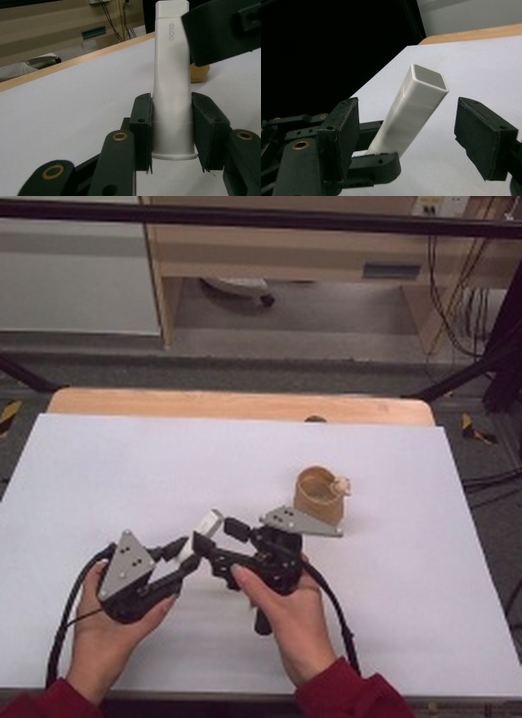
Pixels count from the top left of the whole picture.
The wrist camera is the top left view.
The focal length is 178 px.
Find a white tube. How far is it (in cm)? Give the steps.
Position in the image: (172, 81)
Edge pixels: (154, 80), (190, 80)
Apparent span = 190 - 154 = 36 px
Physical span ~ 1.8 cm
Depth = focal length * physical span / apparent span = 178 * 1.8 / 36 = 8.9 cm
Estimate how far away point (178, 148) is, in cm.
8.0
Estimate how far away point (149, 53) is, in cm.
44.1
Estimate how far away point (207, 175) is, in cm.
18.0
